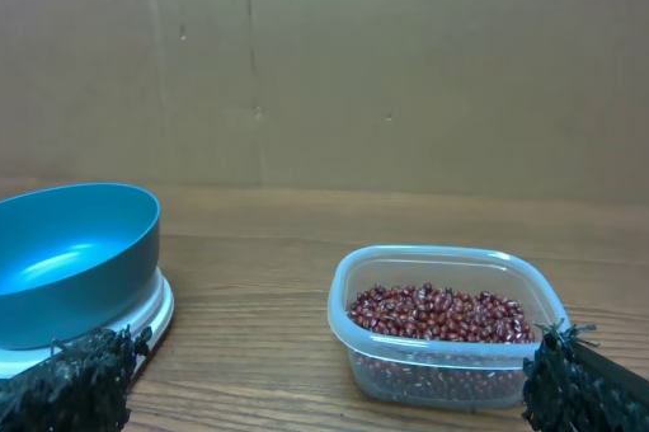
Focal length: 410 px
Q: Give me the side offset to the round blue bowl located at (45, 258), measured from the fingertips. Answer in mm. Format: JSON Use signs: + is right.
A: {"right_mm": -270}
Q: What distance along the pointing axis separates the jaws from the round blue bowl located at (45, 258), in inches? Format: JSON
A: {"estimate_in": 9.7}
